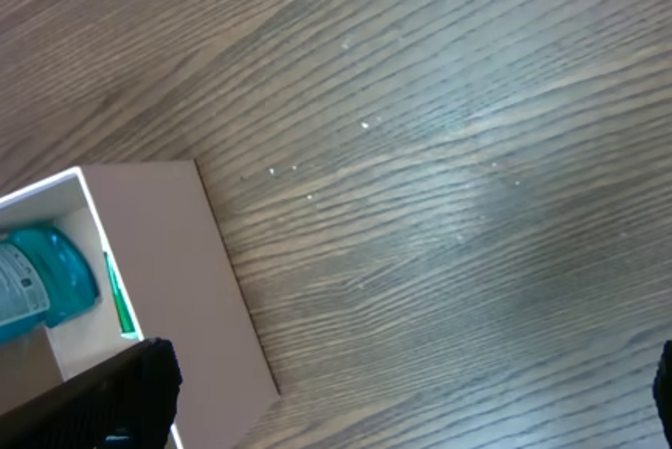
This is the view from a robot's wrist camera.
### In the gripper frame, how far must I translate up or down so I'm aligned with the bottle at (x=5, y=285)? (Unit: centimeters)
12.9 down

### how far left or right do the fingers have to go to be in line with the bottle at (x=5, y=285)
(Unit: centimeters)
27.2 to the left

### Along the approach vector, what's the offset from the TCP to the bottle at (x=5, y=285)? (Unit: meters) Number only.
0.202

